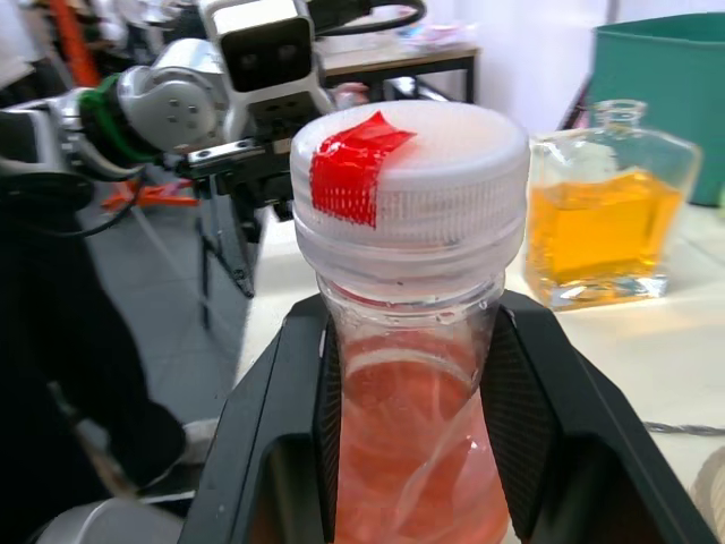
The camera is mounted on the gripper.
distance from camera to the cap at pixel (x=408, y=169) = 6.0 centimeters
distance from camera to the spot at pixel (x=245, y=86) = 19.8 centimeters
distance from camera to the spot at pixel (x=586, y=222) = 29.5 centimeters
